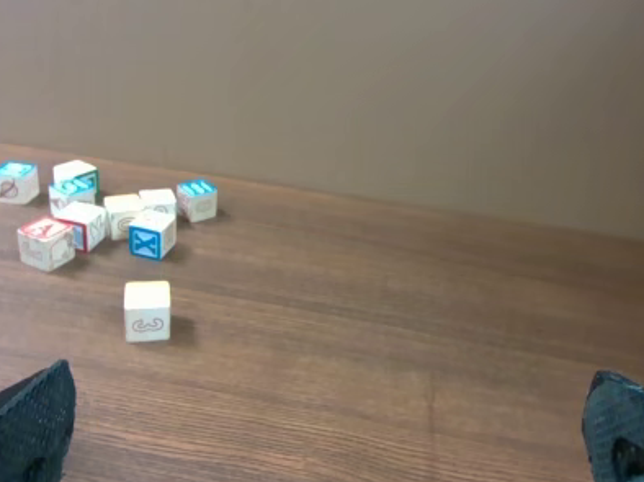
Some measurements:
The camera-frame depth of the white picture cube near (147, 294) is 367 mm.
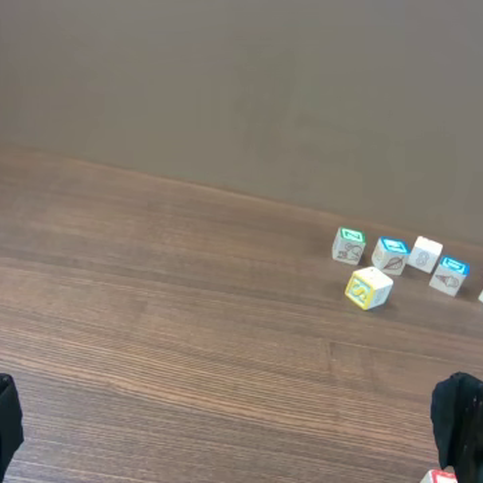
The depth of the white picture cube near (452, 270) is 483 mm.
